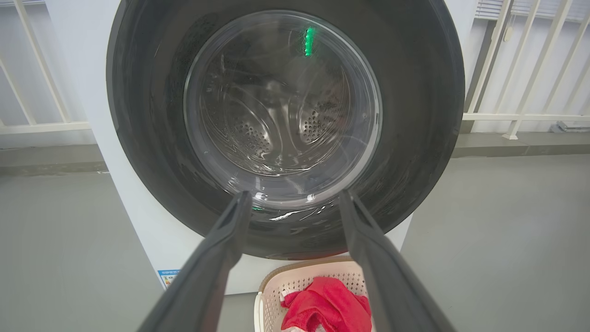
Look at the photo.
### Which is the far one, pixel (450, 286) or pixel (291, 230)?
Pixel (450, 286).

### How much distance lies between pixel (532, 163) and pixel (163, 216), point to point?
188.3 centimetres.

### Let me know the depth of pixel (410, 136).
37.0 centimetres.

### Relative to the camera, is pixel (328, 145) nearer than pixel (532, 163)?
Yes.

